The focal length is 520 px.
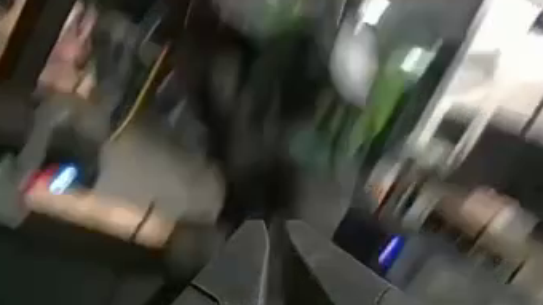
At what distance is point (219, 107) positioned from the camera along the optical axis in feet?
1.239

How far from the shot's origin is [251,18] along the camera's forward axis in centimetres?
39.0

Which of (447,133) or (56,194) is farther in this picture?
(447,133)

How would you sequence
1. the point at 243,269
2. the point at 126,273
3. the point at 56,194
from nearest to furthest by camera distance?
the point at 243,269
the point at 126,273
the point at 56,194

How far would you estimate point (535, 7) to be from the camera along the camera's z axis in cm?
364.8

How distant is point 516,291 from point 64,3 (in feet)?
11.265

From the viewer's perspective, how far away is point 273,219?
0.374 m

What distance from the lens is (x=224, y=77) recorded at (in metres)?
0.380

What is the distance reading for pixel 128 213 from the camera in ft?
2.680

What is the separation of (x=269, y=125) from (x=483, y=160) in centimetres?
370.2

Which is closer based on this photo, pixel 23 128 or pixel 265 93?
pixel 265 93

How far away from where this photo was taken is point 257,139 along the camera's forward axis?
36.8cm

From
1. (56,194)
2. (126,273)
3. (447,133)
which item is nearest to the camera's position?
(126,273)

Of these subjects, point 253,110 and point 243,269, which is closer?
point 243,269

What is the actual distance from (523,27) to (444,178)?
1.149 metres

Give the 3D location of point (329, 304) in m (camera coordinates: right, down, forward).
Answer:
(0.008, 0.021, 0.072)

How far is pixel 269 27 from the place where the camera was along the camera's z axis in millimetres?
381

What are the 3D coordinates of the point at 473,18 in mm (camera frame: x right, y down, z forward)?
(1380, -921, 3678)

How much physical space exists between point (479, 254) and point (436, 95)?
3.720ft

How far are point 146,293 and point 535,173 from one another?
3606 mm

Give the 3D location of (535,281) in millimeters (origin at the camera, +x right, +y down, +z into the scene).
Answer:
(1636, 805, 3327)

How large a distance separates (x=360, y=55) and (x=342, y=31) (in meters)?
0.025

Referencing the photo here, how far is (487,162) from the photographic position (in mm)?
3757
